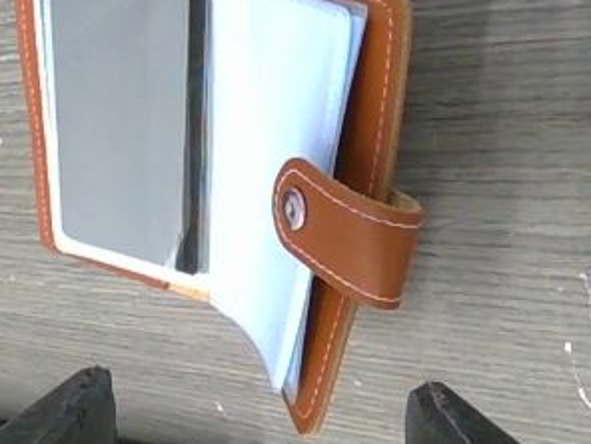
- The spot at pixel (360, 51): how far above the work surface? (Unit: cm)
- about 3.4 cm
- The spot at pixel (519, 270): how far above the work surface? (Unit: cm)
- about 0.0 cm
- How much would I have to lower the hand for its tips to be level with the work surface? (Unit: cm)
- about 9.5 cm
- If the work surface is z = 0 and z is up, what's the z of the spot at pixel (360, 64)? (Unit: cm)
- about 3.4 cm
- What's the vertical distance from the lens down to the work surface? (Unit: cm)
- about 20.4 cm
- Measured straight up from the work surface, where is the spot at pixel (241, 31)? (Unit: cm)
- about 1.6 cm
